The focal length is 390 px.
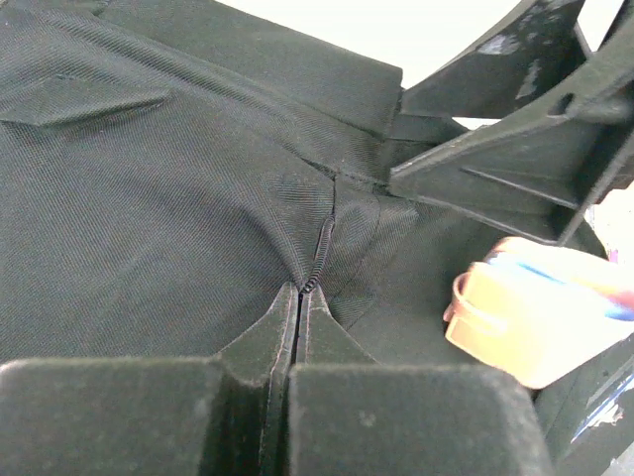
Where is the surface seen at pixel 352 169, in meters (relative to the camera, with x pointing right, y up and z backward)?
(0.018, 0.041, -0.216)

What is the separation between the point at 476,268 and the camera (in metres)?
0.237

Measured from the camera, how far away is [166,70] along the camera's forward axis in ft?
0.638

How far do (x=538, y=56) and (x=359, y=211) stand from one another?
12.2cm

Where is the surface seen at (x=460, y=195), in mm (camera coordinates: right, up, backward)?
(65, 22, -179)

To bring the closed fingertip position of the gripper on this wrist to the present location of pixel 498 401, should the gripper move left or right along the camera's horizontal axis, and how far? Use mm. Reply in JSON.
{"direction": "right", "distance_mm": 21}

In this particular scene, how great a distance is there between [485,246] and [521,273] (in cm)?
3.5

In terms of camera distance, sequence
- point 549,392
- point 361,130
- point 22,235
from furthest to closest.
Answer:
point 549,392
point 361,130
point 22,235

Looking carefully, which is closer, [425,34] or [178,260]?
[178,260]

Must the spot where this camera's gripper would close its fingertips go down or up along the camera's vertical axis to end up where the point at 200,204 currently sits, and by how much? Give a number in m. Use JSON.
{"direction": "up", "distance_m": 0.037}

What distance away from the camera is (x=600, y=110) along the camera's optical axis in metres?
0.133

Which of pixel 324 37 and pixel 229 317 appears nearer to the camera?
pixel 229 317

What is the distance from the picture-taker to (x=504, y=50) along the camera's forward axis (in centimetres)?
19.8

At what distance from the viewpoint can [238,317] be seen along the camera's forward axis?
199 mm

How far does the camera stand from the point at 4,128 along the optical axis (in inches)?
6.85

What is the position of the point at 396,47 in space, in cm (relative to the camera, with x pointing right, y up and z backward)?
(6.0, 15.1, -29.7)

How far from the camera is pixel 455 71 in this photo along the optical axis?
210 millimetres

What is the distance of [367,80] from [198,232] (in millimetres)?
135

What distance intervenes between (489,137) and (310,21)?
185 millimetres

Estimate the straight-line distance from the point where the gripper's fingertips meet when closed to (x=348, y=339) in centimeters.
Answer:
6.0

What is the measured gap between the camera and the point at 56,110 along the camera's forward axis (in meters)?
0.177

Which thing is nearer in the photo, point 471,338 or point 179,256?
point 179,256

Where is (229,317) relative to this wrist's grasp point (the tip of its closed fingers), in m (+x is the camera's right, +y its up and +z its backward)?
(-0.040, -0.019, -0.048)

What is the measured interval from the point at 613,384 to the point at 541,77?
35.6 centimetres

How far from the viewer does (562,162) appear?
0.170 m

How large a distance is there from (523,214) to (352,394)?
0.566 ft

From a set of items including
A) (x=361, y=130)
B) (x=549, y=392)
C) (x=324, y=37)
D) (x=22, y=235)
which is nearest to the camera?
(x=22, y=235)
